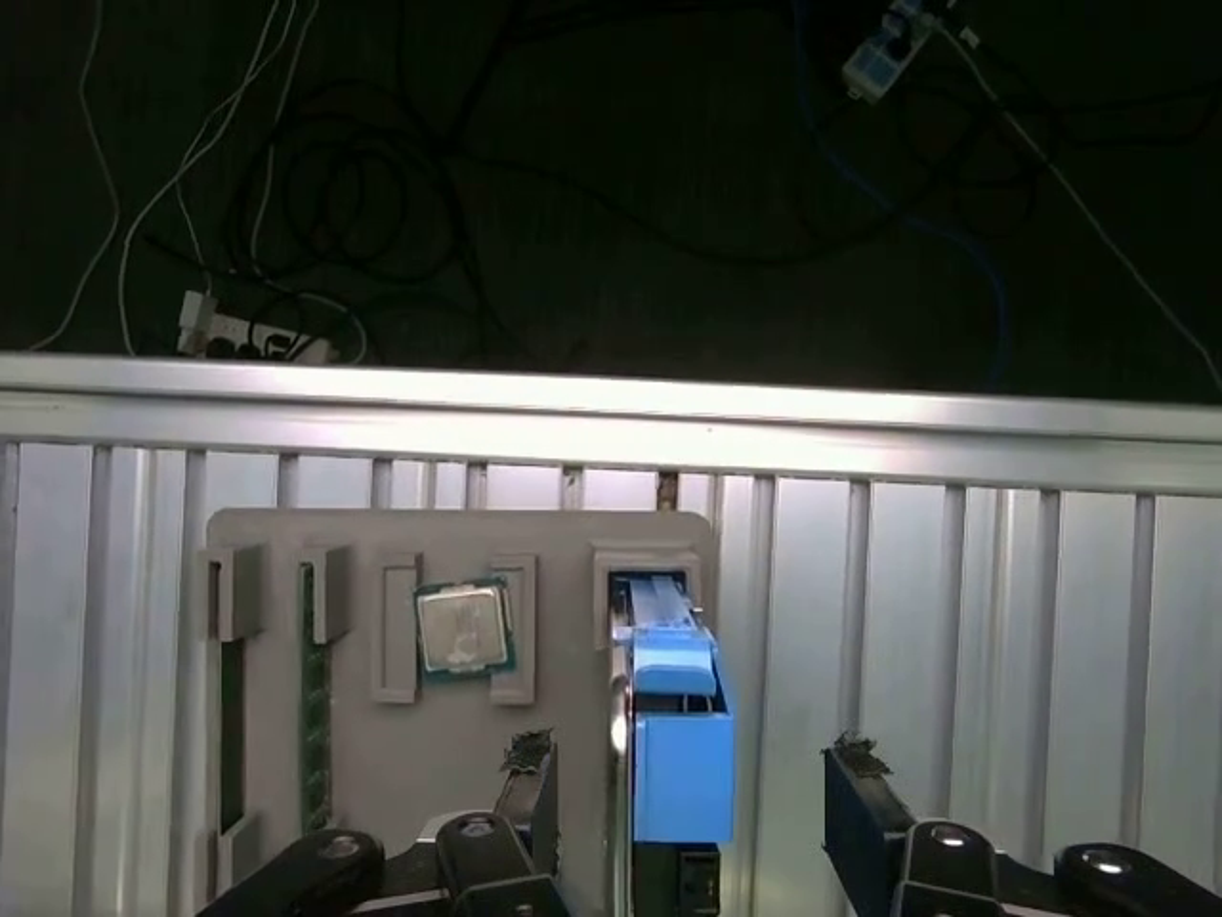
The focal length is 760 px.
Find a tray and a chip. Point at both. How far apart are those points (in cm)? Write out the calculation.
Tray: pixel (363, 553), depth ≈ 30.3 cm
Chip: pixel (466, 629), depth ≈ 29.3 cm
Gap in the image plane ≈ 5.2 cm
Depth gap = 30.3 − 29.3 = 1.0 cm
Straight-line distance = √(gap in the image plane² + depth gap²) = √(5.2² + 1.0²) = 5.3 cm
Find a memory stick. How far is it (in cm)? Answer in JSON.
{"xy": [312, 669], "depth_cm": 28.7}
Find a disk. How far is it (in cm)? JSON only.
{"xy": [680, 744], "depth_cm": 15.4}
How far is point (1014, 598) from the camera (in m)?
0.311
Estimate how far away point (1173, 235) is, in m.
1.119
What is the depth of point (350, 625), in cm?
30.2
